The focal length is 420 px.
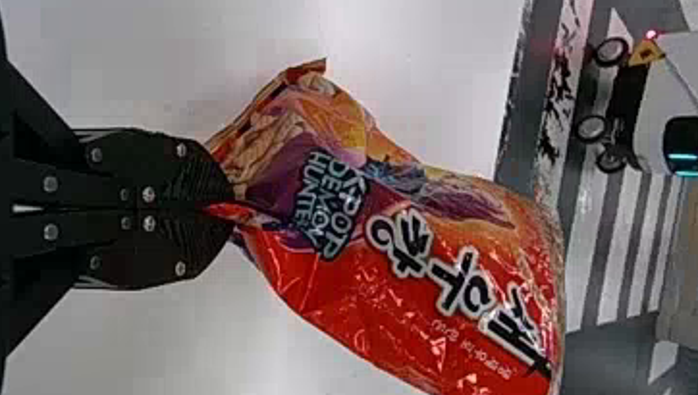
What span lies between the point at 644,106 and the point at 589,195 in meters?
0.744

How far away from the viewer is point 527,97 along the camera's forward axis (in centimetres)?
210.6

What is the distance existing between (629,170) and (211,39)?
403.6 centimetres

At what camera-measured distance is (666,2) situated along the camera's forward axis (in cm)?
359.0

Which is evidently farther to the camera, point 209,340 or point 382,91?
point 382,91

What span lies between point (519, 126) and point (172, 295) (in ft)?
6.916

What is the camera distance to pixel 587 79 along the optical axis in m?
2.607

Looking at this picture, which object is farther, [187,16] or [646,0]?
[646,0]

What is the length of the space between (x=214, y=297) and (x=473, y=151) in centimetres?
32.5

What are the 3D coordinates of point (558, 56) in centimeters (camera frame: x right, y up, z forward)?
(116.0, 78.0, 228.6)

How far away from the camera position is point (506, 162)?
6.707 feet

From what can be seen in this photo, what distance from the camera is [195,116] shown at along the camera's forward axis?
10.51 inches

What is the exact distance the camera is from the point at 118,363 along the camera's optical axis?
251mm

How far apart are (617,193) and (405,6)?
3.645 meters

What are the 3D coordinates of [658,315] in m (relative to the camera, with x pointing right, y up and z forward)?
(3.912, -1.489, 5.084)

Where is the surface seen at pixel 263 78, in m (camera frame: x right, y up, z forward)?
(-0.059, 0.083, 0.296)

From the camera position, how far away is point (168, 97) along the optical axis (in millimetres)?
255

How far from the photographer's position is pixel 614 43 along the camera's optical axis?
260.1 cm

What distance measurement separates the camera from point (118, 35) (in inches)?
9.27

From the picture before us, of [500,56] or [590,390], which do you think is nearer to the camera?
[500,56]

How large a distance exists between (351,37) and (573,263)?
2.983m

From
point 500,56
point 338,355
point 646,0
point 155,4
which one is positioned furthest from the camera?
point 646,0

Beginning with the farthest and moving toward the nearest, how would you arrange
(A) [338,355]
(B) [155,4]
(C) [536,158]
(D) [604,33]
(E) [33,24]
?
(D) [604,33] → (C) [536,158] → (A) [338,355] → (B) [155,4] → (E) [33,24]
